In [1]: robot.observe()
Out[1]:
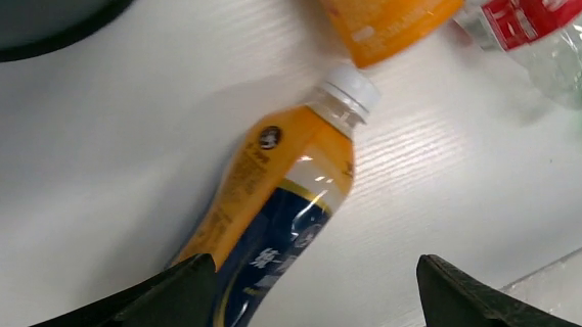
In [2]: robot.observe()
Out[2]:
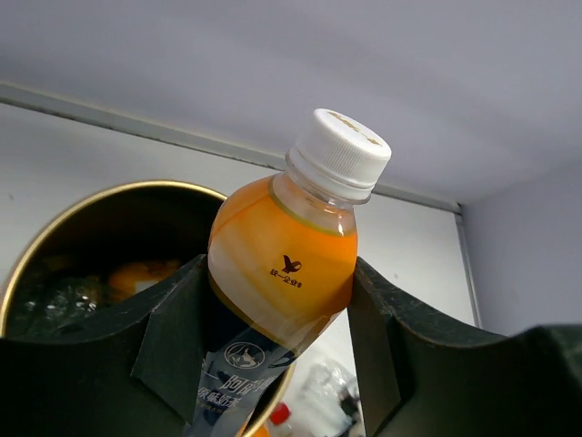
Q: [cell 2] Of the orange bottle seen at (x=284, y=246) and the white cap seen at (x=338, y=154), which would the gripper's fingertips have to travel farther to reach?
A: white cap
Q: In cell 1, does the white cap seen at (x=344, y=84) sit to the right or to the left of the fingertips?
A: right
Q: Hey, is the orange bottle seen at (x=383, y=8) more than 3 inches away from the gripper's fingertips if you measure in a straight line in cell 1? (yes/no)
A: Yes.
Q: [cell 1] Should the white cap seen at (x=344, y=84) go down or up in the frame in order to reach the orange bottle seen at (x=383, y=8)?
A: up
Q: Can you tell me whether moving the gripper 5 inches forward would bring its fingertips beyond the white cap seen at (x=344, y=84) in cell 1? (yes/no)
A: Yes.
